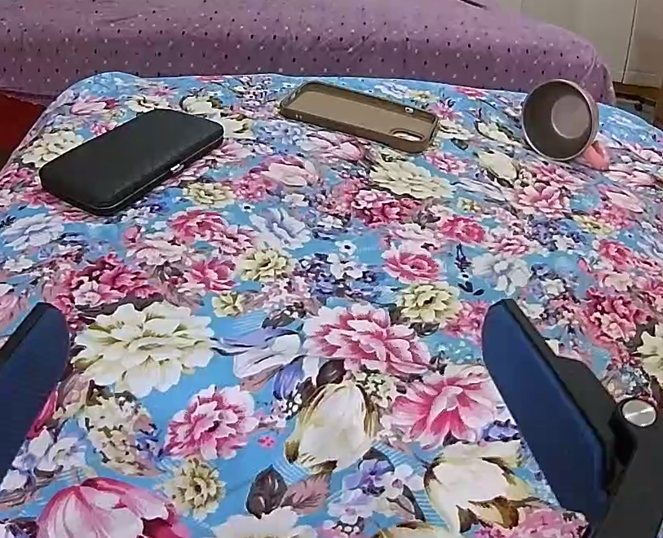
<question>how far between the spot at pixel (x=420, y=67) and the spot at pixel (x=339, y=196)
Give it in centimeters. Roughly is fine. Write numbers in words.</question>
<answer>Eighty-one centimetres</answer>
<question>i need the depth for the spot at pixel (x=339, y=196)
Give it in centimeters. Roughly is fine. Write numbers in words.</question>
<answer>Thirty-seven centimetres</answer>
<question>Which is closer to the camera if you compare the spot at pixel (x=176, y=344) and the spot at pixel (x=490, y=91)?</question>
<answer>The spot at pixel (x=176, y=344)</answer>
